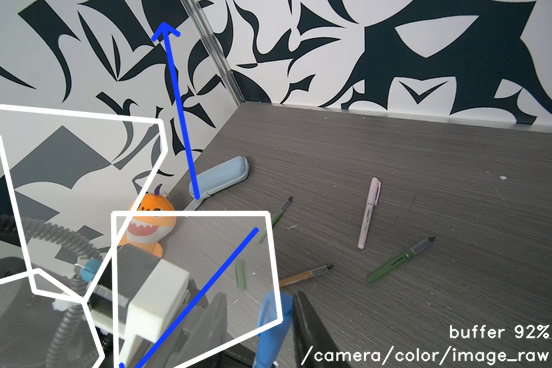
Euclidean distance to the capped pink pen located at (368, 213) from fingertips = 35 centimeters
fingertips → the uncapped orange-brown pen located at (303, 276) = 31 centimeters
